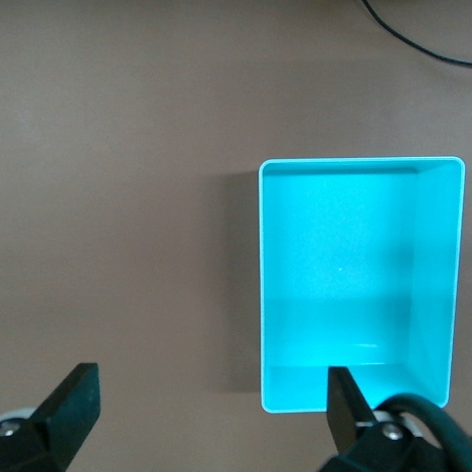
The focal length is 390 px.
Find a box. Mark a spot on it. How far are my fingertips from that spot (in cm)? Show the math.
Where the fingertips would meet: pixel (216, 373), depth ≈ 16.4 cm
Box: pixel (441, 281), depth ≈ 48.9 cm
Ahead = object depth - fingertip depth = 48.9 - 16.4 = 32.5 cm
Right of the fingertips ≈ 26.2 cm
Down from the fingertips ≈ 0.2 cm
Straight-line distance = sqrt(ahead^2 + right^2 + down^2) = sqrt(32.5^2 + 26.2^2 + 0.2^2) = 41.7 cm
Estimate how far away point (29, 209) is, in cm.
55.7
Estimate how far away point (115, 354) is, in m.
0.590
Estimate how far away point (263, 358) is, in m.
0.479
